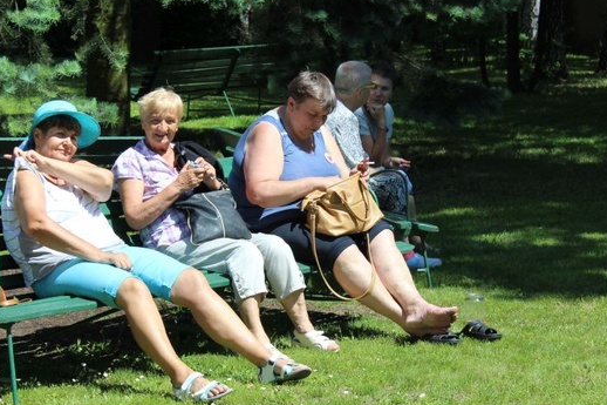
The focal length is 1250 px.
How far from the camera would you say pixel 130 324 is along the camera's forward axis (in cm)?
546

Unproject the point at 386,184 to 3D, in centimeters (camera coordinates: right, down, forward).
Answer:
(53, -11, 801)

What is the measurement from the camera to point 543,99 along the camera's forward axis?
18.9 m

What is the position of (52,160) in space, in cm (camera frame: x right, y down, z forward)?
(-115, -19, 575)

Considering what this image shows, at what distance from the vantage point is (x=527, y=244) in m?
9.04

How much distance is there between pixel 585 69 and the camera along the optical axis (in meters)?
24.7

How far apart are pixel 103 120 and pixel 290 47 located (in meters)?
1.87

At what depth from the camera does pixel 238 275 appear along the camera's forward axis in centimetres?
604

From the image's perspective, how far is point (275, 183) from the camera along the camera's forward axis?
250 inches

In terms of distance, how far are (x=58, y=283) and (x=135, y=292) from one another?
45 cm

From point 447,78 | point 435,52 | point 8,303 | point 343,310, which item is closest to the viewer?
point 8,303

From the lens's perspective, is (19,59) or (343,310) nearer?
(343,310)

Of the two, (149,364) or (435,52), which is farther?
(435,52)

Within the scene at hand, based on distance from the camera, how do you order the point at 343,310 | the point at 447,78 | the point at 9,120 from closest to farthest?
the point at 343,310, the point at 9,120, the point at 447,78

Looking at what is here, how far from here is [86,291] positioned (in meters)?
5.53

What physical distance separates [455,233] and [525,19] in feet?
62.5

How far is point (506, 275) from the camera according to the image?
808 centimetres

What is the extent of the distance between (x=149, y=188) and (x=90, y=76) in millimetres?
5737

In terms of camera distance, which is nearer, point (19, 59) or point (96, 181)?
point (96, 181)

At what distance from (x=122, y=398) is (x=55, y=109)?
137 cm

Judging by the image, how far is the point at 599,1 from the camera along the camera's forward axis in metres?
31.3

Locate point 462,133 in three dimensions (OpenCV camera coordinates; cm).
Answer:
(196, -85, 1545)

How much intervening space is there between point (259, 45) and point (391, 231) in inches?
211
